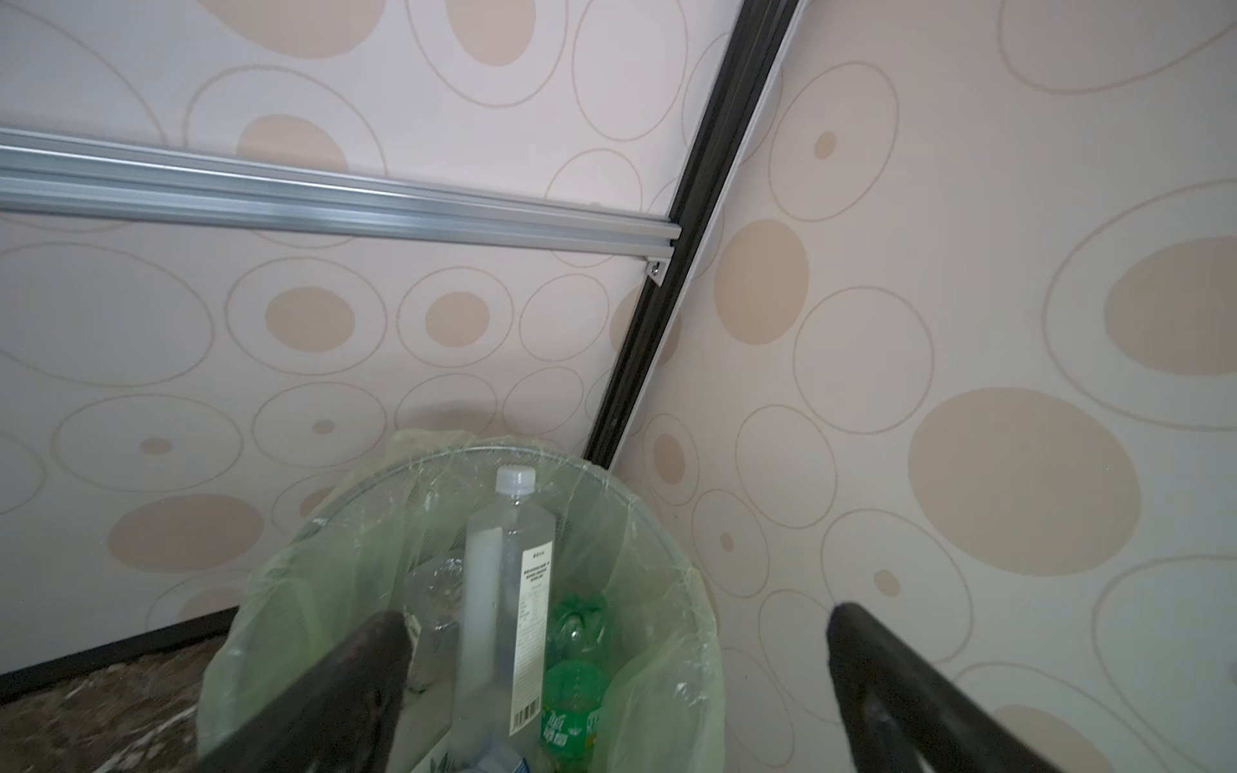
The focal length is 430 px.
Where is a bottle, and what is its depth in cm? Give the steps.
Pixel: (509, 543)
Edge pixels: (461, 612), (546, 618)
Apparent size = sqrt((546 - 461)^2 + (618 - 612)^2) = 85 px
Actual size: about 6.6 cm
Distance = focal length * actual size / apparent size = 430 * 6.6 / 85 = 33.4 cm
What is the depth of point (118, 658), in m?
0.405
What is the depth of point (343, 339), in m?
0.363
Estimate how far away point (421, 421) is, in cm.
45.6
